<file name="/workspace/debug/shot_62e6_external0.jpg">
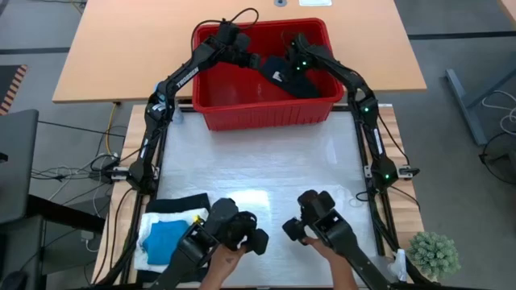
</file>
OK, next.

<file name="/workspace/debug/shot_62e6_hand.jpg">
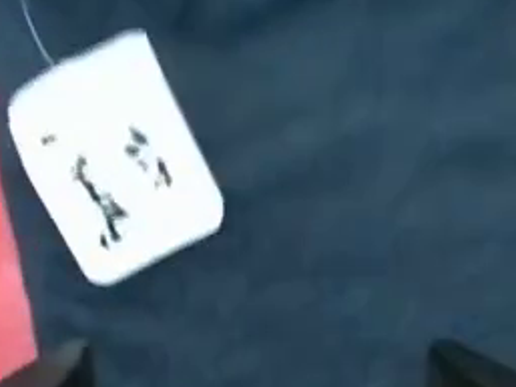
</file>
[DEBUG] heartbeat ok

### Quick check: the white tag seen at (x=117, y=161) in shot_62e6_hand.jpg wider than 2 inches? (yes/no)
No.

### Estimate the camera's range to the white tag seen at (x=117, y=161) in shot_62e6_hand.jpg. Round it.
Roughly 6 inches.

